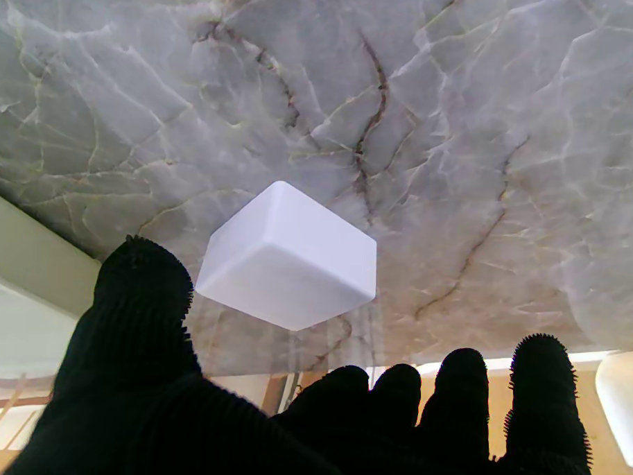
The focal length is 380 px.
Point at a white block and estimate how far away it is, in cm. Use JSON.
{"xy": [288, 256], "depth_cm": 14.3}
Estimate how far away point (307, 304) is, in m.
0.170
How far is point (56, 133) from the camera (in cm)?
13.4
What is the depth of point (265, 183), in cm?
15.1
